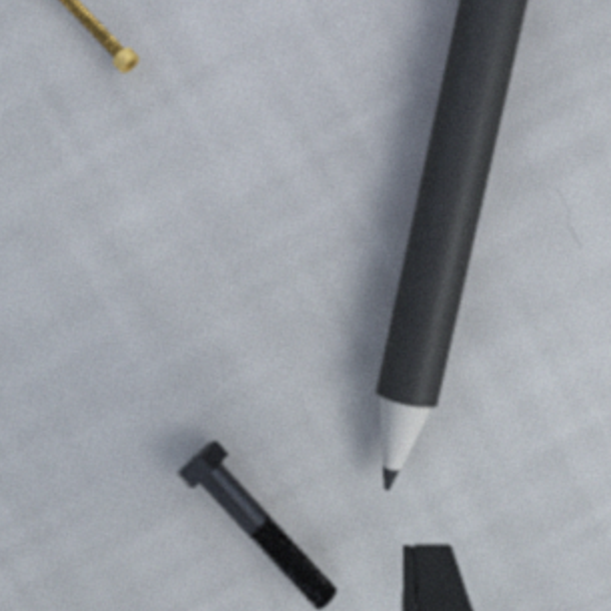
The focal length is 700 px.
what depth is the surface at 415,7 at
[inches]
5.2

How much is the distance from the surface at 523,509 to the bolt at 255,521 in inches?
2.2

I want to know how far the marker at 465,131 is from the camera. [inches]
4.8

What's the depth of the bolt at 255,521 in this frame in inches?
5.5

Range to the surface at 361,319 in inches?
5.5

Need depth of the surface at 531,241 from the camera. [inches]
5.3

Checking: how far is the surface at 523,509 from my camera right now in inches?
5.5

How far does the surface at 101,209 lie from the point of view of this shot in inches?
5.6

